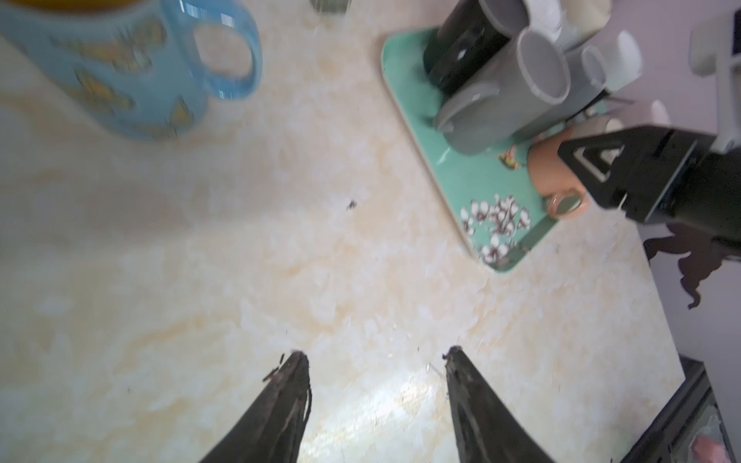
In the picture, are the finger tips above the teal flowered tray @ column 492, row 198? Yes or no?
no
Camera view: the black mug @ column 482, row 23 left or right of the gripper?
right
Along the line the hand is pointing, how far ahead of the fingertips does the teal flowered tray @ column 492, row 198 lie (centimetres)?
approximately 26.4 cm
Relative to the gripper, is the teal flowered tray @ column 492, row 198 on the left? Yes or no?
no
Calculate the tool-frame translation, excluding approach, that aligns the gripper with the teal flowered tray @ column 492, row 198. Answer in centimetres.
right by 16.5 cm, down by 4.5 cm
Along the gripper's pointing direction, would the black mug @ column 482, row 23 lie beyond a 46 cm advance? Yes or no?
no
